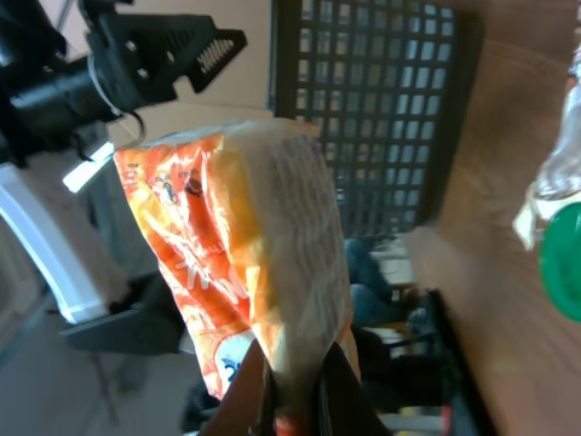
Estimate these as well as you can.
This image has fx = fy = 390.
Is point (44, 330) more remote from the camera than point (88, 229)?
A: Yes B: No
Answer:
A
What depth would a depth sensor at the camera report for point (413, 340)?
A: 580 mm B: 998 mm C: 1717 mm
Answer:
A
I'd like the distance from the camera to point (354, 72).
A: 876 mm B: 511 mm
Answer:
B
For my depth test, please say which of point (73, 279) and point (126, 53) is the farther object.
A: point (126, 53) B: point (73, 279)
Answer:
B
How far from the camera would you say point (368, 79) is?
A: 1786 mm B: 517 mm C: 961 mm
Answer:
B
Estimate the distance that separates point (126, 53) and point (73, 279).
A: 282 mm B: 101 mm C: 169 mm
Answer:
A
